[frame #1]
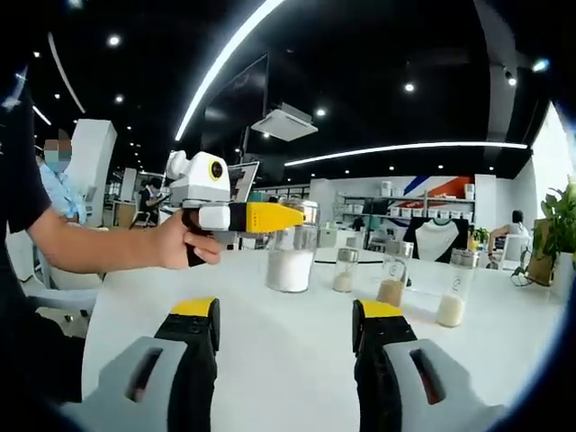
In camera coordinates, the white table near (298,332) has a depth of 0.2 meters.
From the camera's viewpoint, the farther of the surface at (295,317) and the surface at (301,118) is the surface at (301,118).
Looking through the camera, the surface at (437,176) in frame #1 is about 3.9 meters away.
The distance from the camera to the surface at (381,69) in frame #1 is 1.8 meters.
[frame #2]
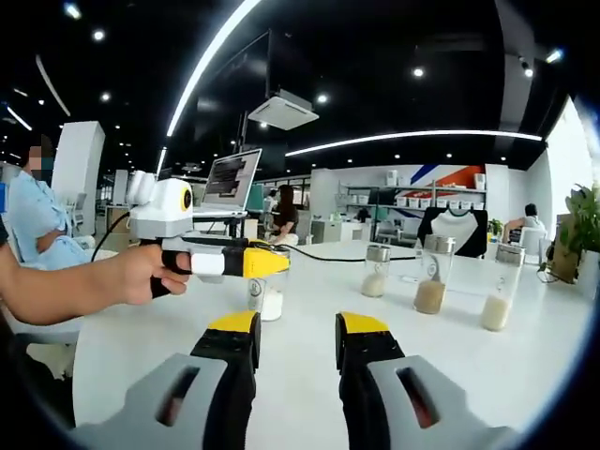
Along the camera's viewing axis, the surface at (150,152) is 4.7 meters out.
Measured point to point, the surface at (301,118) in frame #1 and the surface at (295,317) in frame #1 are 3.3 meters apart.
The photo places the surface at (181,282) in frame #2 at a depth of 0.2 meters.
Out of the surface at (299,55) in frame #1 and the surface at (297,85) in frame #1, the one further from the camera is the surface at (297,85) in frame #1.
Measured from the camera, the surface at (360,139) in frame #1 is 3.9 meters away.
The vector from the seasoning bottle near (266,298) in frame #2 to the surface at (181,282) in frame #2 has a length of 0.1 meters.
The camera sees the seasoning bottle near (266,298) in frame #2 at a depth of 0.2 meters.
